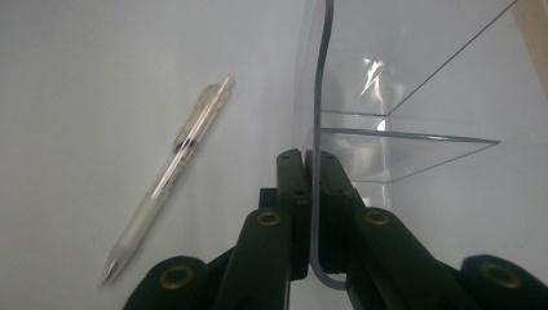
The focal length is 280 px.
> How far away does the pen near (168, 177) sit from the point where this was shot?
About 18.1cm
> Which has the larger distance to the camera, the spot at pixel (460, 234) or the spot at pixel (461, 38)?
The spot at pixel (461, 38)
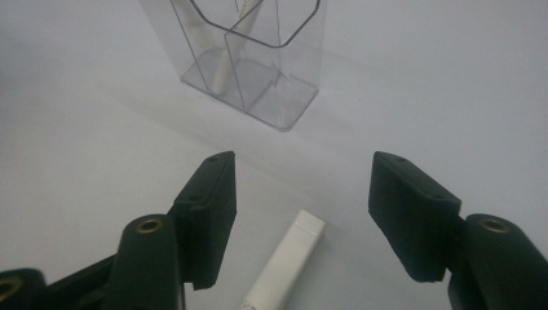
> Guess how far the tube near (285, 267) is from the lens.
About 16.2cm
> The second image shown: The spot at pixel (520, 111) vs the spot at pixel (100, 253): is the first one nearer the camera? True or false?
False
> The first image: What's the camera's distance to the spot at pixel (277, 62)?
About 21.6cm
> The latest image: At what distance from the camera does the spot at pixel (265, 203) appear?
About 20.6cm
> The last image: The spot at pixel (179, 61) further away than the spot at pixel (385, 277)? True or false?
True
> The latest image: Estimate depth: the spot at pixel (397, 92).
About 25.0cm
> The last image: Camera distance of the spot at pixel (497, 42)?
About 27.5cm
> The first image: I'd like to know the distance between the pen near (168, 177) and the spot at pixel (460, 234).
About 21.2cm
